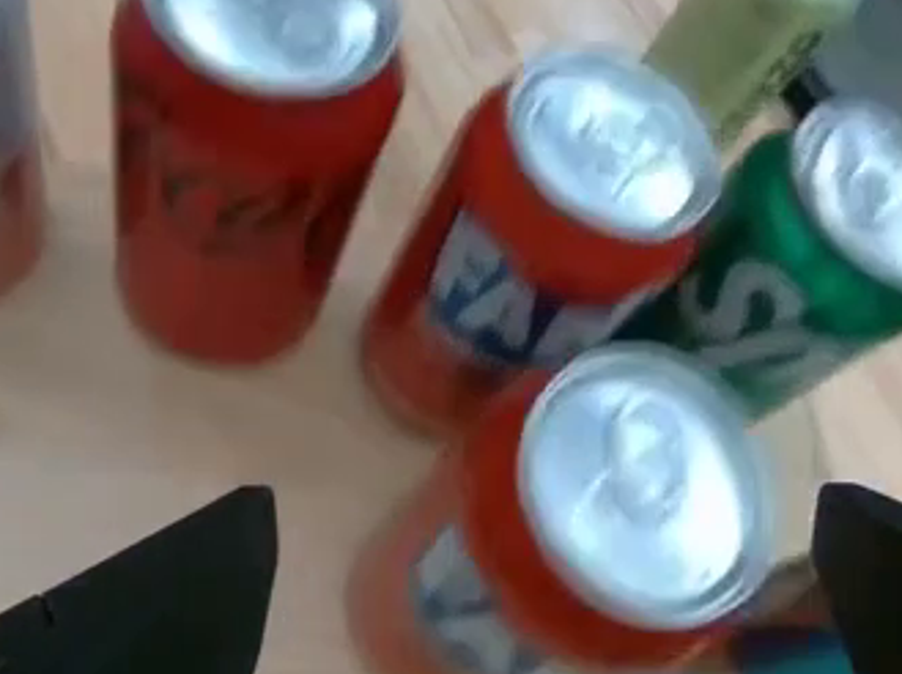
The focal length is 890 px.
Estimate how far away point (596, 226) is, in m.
0.194
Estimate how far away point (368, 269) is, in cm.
31.3
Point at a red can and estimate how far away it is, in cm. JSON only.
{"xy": [256, 17], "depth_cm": 18.3}
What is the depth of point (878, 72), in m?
2.030
